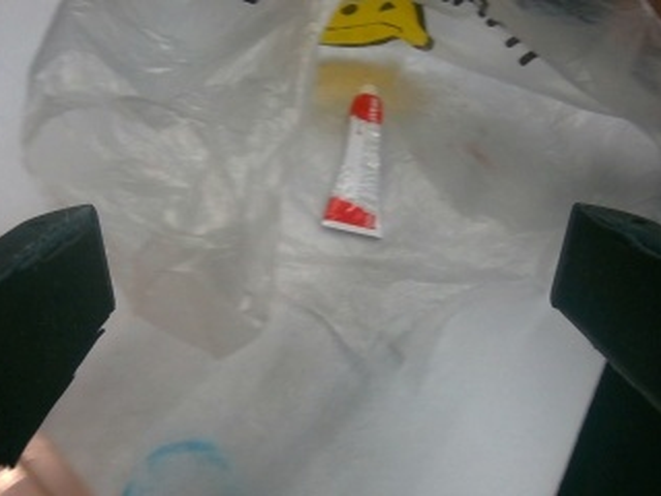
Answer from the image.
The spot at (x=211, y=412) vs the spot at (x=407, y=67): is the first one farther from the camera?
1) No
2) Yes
1)
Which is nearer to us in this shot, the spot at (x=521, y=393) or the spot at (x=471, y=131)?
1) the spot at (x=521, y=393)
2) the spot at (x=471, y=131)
1)
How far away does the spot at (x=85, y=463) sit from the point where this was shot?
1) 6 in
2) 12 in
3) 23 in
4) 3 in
1)
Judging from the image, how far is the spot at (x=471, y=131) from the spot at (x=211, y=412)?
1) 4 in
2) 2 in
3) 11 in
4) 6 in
3)
